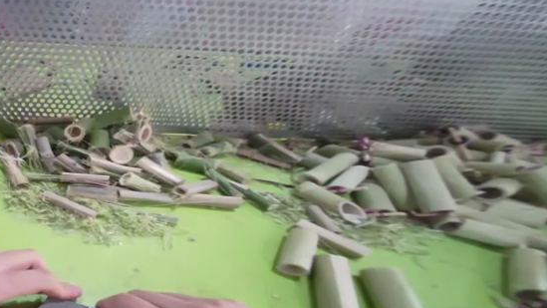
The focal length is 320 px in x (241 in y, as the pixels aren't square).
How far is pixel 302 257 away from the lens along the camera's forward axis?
37.3cm

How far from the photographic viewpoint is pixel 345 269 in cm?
37.6

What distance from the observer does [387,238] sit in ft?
1.597

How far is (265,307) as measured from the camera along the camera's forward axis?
31.3 centimetres

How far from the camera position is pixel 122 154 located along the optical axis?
379mm

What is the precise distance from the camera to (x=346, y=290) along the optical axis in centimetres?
34.9
